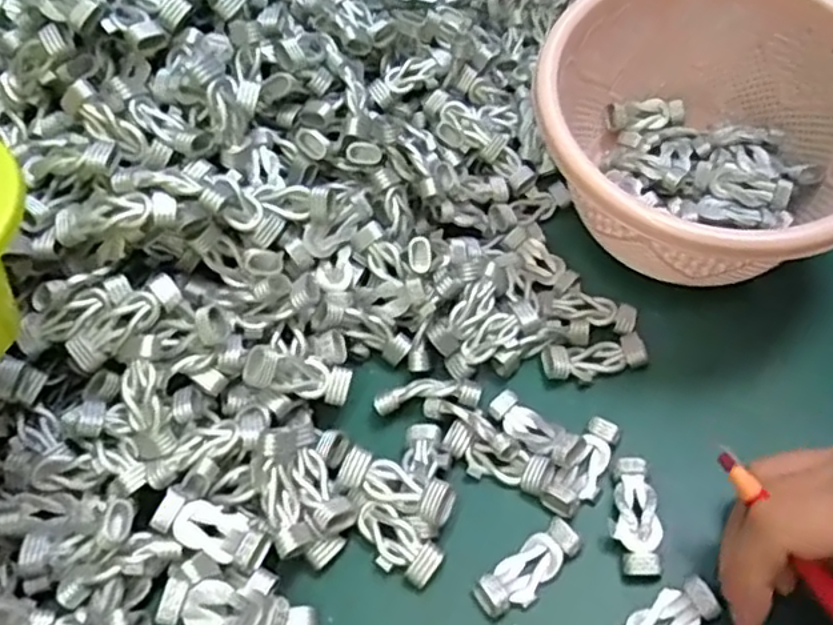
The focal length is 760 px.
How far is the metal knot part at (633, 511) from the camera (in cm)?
28.6
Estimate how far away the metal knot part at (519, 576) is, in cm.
27.6
